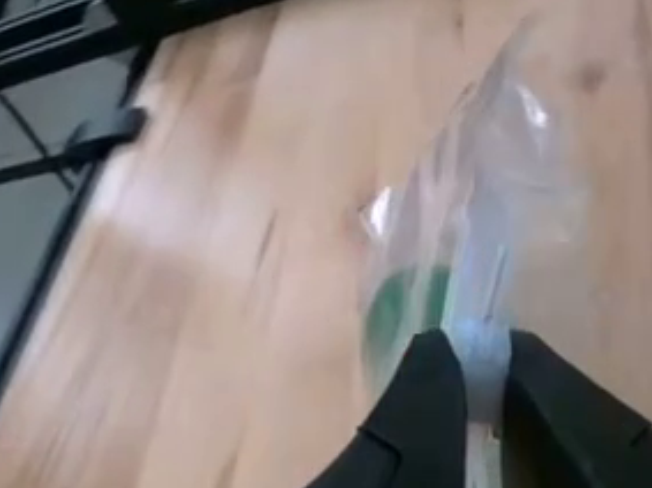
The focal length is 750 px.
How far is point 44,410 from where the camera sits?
34.8cm

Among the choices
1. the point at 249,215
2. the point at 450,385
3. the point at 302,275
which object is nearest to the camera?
the point at 450,385

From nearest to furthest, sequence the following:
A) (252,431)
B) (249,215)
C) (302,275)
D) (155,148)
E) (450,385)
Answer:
(450,385) < (252,431) < (302,275) < (249,215) < (155,148)

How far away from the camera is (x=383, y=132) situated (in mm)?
367

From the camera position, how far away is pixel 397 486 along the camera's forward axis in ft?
0.205

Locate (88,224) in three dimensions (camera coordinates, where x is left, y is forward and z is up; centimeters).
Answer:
(13.0, 42.8, 1.1)

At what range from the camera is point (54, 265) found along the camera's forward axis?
0.418 metres

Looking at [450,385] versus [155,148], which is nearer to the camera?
[450,385]

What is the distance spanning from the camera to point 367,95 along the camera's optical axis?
39.2 centimetres

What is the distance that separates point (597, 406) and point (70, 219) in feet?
1.323

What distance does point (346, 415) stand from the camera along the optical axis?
0.899ft

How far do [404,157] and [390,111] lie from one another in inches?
1.46

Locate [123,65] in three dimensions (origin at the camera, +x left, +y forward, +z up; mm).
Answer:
(145, 560, 130)

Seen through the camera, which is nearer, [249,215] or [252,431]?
[252,431]

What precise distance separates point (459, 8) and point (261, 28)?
13.9 cm

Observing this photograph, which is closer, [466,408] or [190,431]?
[466,408]

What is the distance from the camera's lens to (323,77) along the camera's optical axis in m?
0.420

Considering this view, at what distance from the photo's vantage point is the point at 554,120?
0.320 m

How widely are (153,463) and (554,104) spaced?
0.747ft

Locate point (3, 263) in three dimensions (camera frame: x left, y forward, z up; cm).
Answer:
(78.2, 190.7, -4.8)

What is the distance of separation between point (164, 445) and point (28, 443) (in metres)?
0.075

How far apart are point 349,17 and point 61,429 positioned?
277 millimetres

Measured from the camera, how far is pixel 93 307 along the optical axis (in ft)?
1.246
